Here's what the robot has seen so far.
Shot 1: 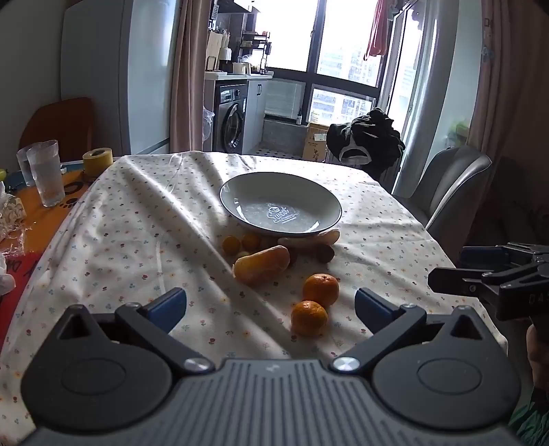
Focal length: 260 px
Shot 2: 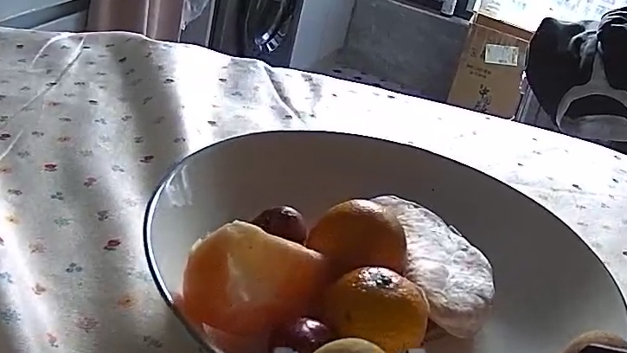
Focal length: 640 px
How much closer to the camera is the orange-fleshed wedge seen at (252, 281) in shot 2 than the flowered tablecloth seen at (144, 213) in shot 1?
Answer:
0.194m.
